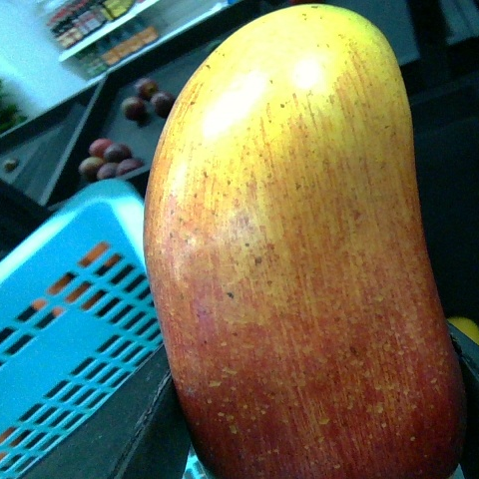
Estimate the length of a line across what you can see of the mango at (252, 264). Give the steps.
Real span ≈ 5.0 cm
Opposite edges: (151, 284), (422, 232)
Apparent span = √((422 - 151)² + (284 - 232)²) = 276 px
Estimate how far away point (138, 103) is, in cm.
124.6
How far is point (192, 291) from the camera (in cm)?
6.6
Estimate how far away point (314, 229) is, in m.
0.06
